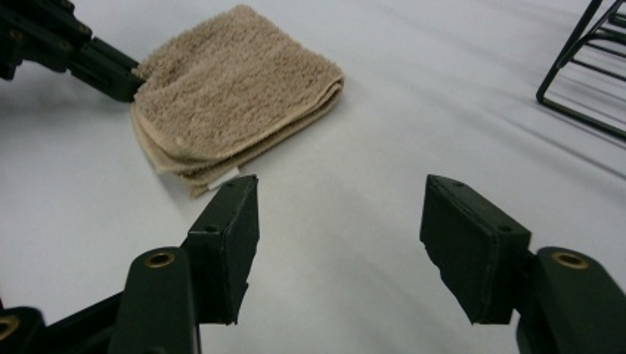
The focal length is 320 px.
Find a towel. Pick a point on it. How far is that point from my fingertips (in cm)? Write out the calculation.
Where the fingertips would meet: at (337, 201), depth ≈ 11.2 cm
Towel: at (238, 87), depth ≈ 22.0 cm
Ahead = object depth - fingertip depth = 22.0 - 11.2 = 10.8 cm
Right of the fingertips ≈ -5.9 cm
Down from the fingertips ≈ -7.0 cm
Distance = √(ahead² + right² + down²) = √(10.8² + (-5.9)² + (-7.0)²) = 14.2 cm
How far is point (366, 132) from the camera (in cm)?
20.3
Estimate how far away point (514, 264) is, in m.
0.070
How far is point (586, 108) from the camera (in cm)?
19.6
